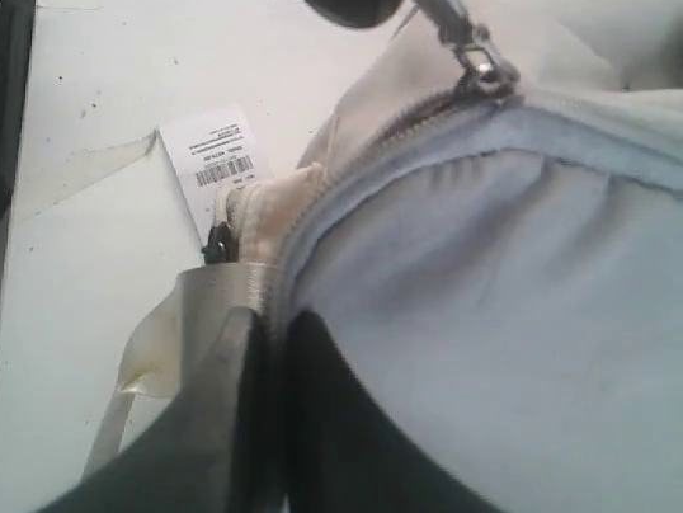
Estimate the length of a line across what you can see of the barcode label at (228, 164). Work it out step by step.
True span ~ 4.7 cm
Edge pixels: (179, 186), (259, 152)
Span in pixels = sqrt((259 - 179)**2 + (186 - 152)**2) = 87 px
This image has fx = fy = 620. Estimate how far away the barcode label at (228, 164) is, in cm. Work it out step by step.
Distance from the camera = focal length * true span / span in pixels = 620 * 4.7 / 87 = 33.5 cm
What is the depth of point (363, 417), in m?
0.081
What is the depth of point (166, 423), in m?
0.078
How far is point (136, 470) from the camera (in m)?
0.067
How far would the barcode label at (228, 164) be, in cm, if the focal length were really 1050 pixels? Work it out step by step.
Distance from the camera = focal length * true span / span in pixels = 1050 * 4.7 / 87 = 56.7 cm
